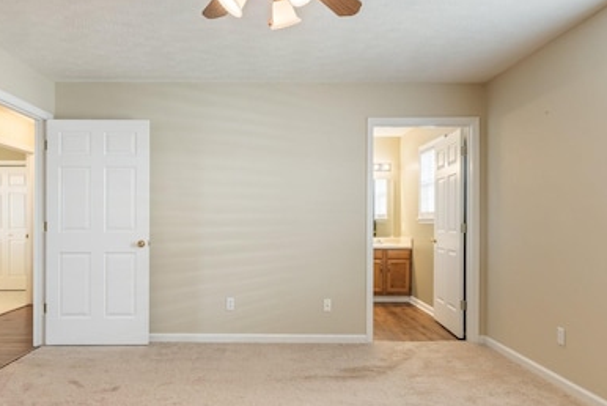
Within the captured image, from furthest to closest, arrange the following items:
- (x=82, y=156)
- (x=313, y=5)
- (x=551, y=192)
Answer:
(x=82, y=156) → (x=551, y=192) → (x=313, y=5)

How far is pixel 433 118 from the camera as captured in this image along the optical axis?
475cm

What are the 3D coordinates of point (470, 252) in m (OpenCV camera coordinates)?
(1.61, 0.49, 4.71)

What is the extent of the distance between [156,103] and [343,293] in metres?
2.62

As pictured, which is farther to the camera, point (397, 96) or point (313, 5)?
point (397, 96)

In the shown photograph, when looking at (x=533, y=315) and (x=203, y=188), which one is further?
(x=203, y=188)

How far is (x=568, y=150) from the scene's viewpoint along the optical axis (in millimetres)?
3456

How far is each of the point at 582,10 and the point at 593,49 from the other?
0.26m

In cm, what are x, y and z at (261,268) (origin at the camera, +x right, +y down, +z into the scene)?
(-42, 64, 457)

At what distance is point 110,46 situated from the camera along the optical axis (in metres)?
3.58

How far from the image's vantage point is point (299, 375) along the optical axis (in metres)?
3.60

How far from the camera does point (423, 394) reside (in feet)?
10.7

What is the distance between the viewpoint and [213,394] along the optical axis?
3.13m

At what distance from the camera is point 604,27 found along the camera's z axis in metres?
3.12

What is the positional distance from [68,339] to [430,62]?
4.10m

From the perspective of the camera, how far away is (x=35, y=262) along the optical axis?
167 inches

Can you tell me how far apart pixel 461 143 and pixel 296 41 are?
2.17 meters

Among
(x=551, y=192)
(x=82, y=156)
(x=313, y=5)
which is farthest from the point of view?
(x=82, y=156)

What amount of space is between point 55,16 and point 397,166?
563cm

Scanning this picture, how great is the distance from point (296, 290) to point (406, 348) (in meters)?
1.15

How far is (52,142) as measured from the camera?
430cm

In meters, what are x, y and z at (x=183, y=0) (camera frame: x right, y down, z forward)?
(-0.74, -1.23, 2.86)
